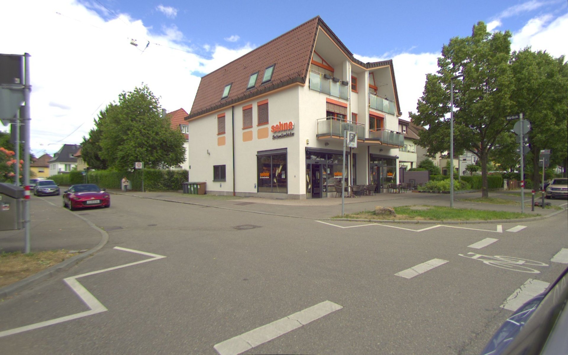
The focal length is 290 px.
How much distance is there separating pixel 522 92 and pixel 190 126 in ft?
81.0

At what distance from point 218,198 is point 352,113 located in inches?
441

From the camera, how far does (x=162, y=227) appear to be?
8.93m

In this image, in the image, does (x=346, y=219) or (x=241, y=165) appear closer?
(x=346, y=219)

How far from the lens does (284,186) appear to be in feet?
69.7

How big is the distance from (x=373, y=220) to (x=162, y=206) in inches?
422

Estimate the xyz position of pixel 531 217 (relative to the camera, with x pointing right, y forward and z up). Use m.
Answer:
(8.80, 10.30, -1.47)

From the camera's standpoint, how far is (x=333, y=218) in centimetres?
1060

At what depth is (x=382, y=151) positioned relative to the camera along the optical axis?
2429 cm

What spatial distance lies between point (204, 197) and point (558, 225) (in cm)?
1874

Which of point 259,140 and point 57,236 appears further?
point 259,140

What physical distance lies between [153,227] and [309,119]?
11.8 meters

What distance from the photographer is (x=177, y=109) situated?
43.8 metres

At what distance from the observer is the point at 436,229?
27.8ft

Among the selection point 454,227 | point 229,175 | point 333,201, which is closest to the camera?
point 454,227

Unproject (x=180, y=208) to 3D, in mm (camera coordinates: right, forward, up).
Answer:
(-4925, 14496, -1640)

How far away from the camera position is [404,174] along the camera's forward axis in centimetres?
2667

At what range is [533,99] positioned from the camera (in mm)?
16885

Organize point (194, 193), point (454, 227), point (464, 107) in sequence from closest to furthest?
point (454, 227) < point (464, 107) < point (194, 193)

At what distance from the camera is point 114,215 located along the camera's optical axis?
39.9 feet

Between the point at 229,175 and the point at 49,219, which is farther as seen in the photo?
the point at 229,175

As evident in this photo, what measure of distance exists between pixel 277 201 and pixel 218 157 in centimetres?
960

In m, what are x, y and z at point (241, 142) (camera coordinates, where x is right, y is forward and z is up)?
(-2.85, 21.75, 2.29)
